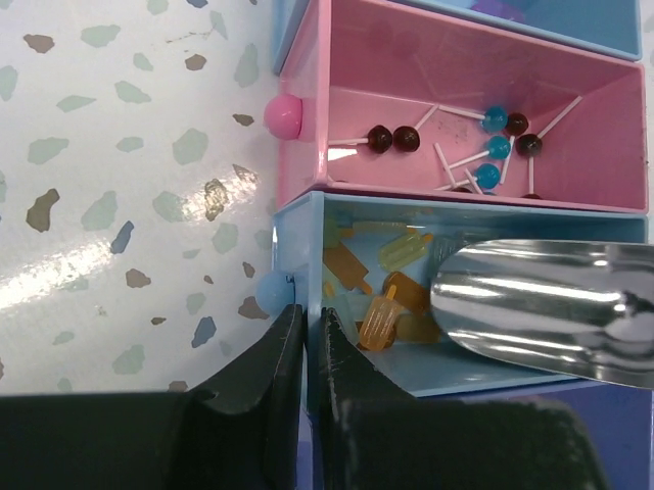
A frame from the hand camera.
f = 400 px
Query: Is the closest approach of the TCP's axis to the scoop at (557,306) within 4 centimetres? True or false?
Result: False.
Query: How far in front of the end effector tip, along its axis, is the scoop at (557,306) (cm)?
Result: About 1.2 centimetres along the axis.
